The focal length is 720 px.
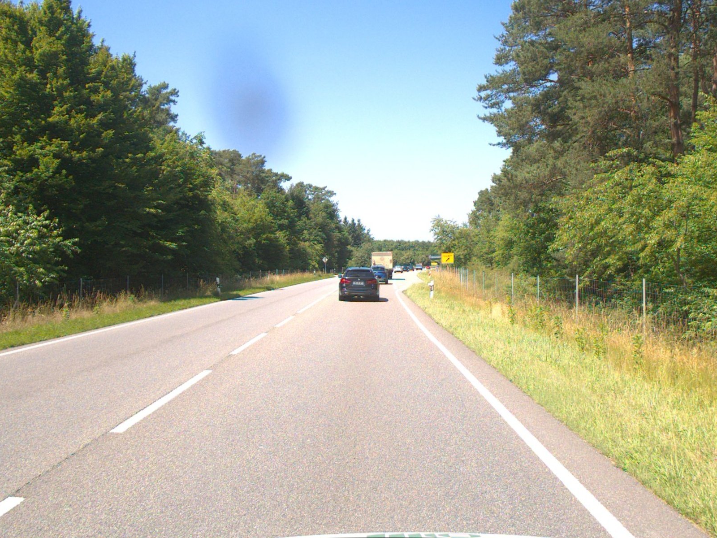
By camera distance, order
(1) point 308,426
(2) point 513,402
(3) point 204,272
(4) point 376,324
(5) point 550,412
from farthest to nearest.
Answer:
(3) point 204,272 → (4) point 376,324 → (2) point 513,402 → (5) point 550,412 → (1) point 308,426

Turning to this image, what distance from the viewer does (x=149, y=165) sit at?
111 feet

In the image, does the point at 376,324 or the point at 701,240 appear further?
the point at 701,240

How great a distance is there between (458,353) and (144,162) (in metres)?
24.1

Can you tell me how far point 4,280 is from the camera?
21.7m

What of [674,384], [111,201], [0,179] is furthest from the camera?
[111,201]

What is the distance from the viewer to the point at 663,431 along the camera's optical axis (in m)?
6.18

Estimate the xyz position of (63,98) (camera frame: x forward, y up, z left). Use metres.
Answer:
(29.08, 6.44, 11.68)

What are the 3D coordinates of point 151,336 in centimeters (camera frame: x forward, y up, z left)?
(1590, -140, 448)

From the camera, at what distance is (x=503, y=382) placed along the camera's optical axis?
32.2 feet

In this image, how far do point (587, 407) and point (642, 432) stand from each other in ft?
3.93

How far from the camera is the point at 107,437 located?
6523mm

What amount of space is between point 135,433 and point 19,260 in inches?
754

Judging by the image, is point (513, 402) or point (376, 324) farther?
point (376, 324)

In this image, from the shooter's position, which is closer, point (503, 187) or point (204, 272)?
point (503, 187)

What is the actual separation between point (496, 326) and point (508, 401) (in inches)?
384

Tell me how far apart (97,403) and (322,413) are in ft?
8.38

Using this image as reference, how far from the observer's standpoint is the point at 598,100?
26607mm

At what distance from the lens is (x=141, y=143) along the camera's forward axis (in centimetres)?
3923

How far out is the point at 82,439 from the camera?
6550 mm

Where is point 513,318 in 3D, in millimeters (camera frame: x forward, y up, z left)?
(19297, -1272, -4174)

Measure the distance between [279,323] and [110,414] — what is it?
11861mm

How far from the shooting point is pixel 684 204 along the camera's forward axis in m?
18.4
